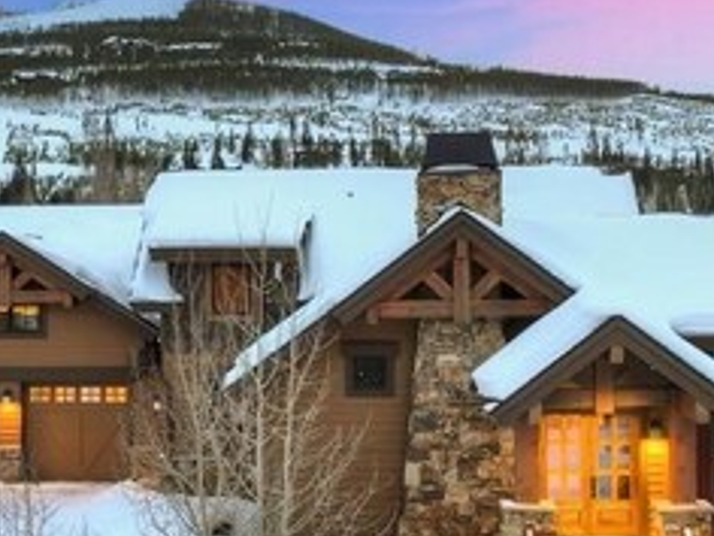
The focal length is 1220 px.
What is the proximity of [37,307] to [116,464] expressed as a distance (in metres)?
3.92

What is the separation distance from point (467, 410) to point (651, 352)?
363cm

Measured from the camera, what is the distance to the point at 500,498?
67.4 feet

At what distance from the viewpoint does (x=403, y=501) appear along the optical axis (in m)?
21.9

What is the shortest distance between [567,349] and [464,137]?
258 inches

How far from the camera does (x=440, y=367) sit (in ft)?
71.0

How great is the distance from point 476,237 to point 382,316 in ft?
7.05

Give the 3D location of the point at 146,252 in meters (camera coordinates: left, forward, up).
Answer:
(4.53, 26.13, 0.31)

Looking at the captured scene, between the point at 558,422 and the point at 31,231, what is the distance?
1349 centimetres

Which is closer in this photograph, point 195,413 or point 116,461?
point 195,413

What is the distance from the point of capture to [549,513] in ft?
61.5

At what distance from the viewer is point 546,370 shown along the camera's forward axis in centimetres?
1914

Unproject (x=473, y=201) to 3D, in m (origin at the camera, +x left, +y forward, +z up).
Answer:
(-2.18, 23.34, 1.23)

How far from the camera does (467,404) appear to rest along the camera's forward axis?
21493mm

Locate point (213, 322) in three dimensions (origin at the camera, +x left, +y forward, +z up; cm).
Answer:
(288, 2419, -110)

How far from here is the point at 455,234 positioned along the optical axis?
21555 mm

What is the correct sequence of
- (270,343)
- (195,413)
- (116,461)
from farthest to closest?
(116,461), (270,343), (195,413)

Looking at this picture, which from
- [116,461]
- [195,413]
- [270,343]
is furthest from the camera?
[116,461]

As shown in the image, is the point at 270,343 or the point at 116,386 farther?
the point at 116,386

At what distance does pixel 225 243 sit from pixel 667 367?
9.98 metres

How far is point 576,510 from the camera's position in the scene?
68.3 feet

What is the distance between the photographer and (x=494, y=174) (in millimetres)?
23530
